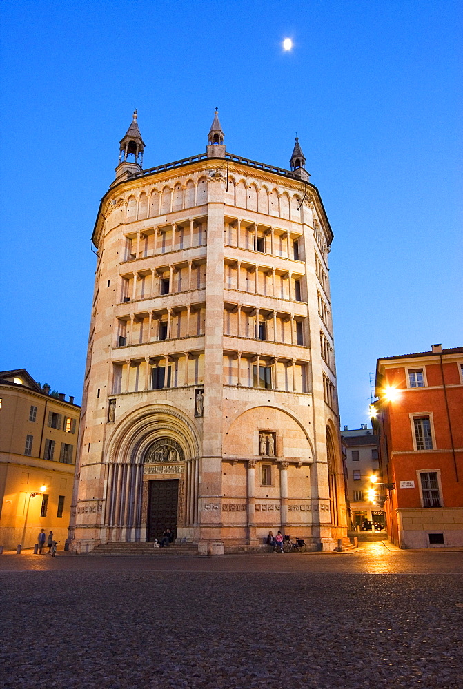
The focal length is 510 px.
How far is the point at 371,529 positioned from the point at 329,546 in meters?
43.4

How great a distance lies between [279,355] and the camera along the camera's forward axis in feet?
124

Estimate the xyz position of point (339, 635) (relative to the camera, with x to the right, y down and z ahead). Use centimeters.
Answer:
(153, 412, 726)

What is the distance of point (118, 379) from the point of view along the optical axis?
128ft

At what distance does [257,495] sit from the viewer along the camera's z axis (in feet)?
112

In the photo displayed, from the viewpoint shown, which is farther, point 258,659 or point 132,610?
point 132,610

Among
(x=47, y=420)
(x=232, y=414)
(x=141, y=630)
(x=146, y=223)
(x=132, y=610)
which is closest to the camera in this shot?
(x=141, y=630)

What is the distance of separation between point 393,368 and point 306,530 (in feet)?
44.3

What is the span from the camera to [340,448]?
46281mm

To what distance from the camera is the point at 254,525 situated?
33188 mm

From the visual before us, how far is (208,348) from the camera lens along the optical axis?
35.4 meters

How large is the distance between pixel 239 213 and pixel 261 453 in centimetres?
1858

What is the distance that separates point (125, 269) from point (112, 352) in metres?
7.06

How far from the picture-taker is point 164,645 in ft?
22.5

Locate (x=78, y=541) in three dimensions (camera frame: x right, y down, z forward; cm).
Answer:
(-1038, 1335, 3478)

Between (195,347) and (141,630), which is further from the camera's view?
(195,347)

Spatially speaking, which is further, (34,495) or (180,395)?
(34,495)

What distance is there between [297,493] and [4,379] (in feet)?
111

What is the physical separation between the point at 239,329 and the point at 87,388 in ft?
50.7

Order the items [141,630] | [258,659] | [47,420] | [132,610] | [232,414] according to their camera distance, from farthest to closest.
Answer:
[47,420], [232,414], [132,610], [141,630], [258,659]

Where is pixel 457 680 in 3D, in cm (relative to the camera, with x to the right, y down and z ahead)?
(233, 346, 529)

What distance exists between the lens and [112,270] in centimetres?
4203

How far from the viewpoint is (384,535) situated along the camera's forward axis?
61844 mm
